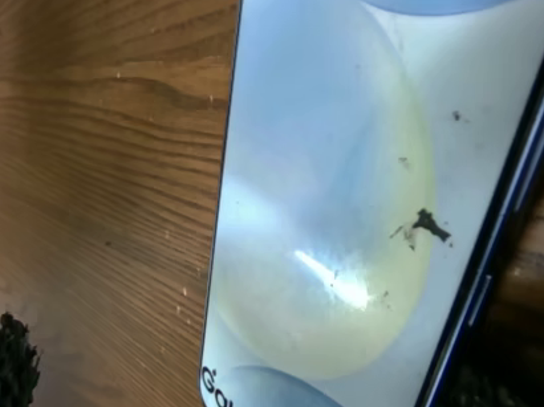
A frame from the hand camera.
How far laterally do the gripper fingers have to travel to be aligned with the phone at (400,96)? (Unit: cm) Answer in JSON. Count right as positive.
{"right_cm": 3}
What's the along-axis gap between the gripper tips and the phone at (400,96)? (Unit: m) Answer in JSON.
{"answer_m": 0.01}
